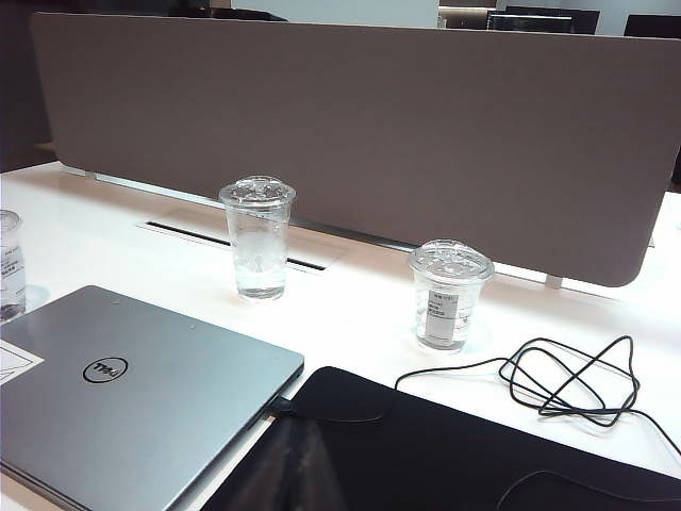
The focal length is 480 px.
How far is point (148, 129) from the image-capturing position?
968 millimetres

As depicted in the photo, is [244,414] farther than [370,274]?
No

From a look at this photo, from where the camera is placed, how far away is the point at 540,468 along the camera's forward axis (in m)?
0.41

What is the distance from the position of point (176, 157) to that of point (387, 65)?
1.595ft

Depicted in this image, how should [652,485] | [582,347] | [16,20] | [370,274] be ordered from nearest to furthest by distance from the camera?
[652,485] → [582,347] → [370,274] → [16,20]

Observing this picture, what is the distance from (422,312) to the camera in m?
0.55

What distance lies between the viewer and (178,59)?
2.833 feet

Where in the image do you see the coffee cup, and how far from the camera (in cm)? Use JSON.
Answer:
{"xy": [12, 267], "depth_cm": 56.9}

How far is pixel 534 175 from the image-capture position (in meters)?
0.67

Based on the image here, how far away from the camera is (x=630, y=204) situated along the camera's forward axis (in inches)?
24.76

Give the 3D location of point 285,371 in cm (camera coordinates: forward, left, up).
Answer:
(48.7, 6.1, -11.8)

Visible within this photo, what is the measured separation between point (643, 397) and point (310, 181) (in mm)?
574

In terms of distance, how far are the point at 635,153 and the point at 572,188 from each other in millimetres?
83

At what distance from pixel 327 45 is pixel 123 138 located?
1.722ft

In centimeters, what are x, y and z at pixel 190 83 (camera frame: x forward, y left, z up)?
(87.3, 28.0, 30.6)

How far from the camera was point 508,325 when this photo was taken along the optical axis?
2.047 ft

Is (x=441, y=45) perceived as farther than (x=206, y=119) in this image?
No

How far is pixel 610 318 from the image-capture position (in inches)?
25.57
